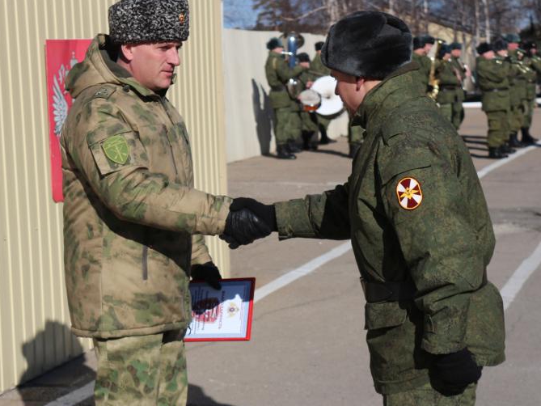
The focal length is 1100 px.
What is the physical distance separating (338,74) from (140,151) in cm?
72

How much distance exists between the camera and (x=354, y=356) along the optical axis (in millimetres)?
6700

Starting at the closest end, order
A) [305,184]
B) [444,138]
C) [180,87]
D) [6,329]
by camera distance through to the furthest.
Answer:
1. [444,138]
2. [6,329]
3. [180,87]
4. [305,184]

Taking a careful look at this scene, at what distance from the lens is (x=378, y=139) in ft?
11.1

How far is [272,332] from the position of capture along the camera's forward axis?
7304 millimetres

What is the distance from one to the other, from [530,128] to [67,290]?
21.9m

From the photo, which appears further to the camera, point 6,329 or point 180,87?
point 180,87

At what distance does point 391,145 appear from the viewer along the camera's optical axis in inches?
130

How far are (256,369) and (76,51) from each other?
84.5 inches

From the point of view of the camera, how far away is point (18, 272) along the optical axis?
6.00 meters

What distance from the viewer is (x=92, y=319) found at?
384 centimetres

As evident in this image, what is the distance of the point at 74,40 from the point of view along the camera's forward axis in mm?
6465

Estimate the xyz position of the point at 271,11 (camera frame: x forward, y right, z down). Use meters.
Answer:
(57.93, 0.04, -10.01)

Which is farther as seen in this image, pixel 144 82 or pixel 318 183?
pixel 318 183

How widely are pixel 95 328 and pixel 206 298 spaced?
1.92 ft

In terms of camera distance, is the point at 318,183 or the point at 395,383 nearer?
the point at 395,383

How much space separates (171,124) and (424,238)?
1.18 metres

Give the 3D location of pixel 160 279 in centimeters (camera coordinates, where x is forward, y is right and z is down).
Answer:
(388, -39, 27)

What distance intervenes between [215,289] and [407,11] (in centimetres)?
4693

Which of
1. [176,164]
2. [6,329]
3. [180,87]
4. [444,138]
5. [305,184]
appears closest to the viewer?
[444,138]

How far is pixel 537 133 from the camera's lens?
23.3 meters

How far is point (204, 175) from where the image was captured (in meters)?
7.97

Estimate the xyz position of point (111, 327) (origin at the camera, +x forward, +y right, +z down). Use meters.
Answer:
(3.82, -0.55, 0.43)
